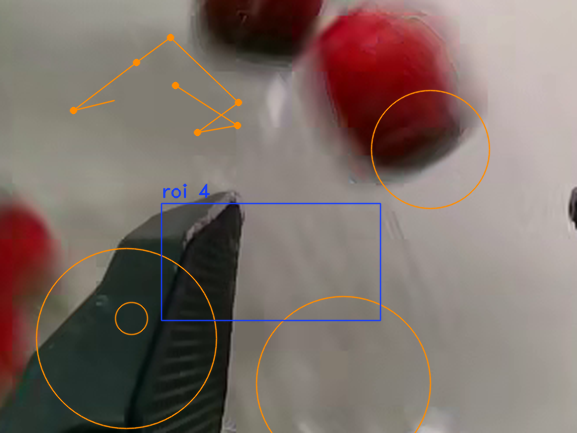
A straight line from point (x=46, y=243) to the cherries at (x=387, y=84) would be 16 cm long.
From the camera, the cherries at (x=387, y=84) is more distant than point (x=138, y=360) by 5 cm.
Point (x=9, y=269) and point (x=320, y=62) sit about 15 cm from each other.
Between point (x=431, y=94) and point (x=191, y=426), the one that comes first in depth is point (x=191, y=426).
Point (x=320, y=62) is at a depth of 12 cm.
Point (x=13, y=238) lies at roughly 23 cm from the camera.
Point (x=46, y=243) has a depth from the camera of 24 cm.
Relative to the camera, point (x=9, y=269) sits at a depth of 23 cm.
